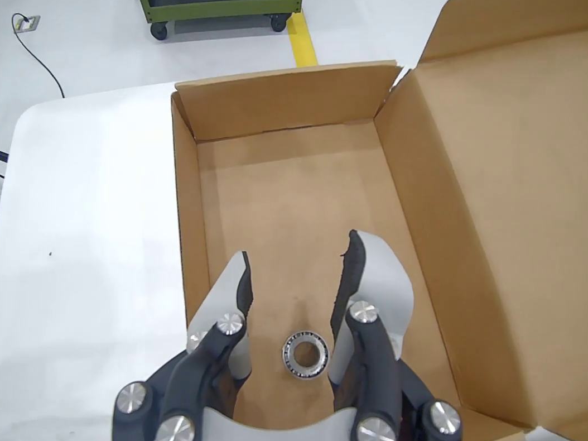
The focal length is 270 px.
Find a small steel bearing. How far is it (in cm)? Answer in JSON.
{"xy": [303, 337], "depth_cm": 21.7}
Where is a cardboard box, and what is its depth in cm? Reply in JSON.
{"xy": [504, 171], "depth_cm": 19.5}
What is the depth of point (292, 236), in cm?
25.6
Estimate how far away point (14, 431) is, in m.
0.21
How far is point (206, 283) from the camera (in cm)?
23.0
